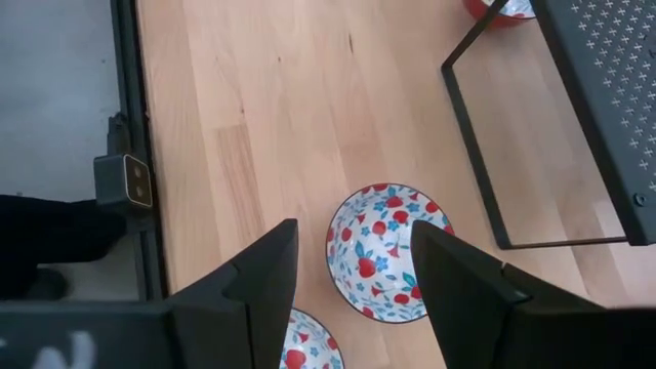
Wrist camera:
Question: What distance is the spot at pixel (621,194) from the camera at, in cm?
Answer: Around 22.3 cm

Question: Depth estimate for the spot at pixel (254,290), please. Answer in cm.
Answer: Around 6.1 cm

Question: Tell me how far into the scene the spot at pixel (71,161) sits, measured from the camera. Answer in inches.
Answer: Around 43.1 in

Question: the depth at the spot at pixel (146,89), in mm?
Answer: Around 359 mm

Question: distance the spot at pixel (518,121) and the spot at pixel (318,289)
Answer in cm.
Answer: Around 31.2 cm

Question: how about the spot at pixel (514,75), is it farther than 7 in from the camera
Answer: Yes

